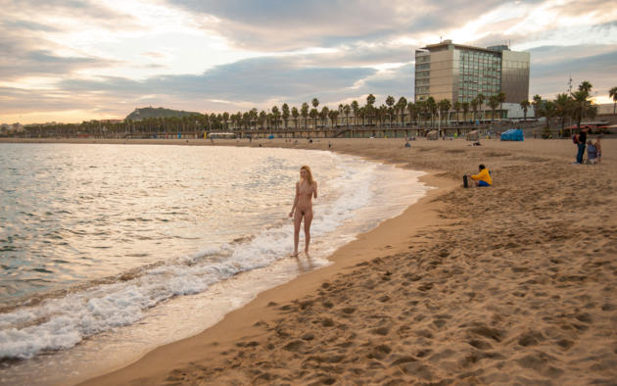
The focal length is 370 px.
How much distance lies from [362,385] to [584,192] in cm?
1142

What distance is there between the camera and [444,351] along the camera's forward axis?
3.77 m

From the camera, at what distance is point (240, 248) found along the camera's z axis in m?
9.92

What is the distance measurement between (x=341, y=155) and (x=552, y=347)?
57.0 metres

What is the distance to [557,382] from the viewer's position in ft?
10.1

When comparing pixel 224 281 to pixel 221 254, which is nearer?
pixel 224 281

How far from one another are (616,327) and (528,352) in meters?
1.00

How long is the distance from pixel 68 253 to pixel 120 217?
17.2ft

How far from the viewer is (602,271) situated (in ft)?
16.9

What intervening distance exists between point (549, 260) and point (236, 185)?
70.2ft

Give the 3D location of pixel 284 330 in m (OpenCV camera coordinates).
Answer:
(-0.31, 1.76, 4.80)

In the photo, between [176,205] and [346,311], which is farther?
[176,205]

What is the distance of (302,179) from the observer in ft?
29.2

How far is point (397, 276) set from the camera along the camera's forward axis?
248 inches

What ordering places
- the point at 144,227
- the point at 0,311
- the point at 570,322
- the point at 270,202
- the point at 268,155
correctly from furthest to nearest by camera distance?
the point at 268,155 > the point at 270,202 > the point at 144,227 > the point at 0,311 > the point at 570,322

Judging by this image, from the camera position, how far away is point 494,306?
4.62m

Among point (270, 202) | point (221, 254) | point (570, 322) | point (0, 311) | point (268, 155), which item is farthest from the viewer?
point (268, 155)

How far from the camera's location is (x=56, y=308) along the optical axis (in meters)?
6.44

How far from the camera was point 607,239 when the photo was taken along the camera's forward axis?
21.4 feet

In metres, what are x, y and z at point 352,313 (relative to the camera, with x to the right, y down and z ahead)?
(0.58, 1.62, 5.02)

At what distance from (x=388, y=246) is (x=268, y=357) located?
16.7 ft

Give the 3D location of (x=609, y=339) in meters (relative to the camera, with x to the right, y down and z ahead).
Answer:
(2.85, 1.38, 3.54)
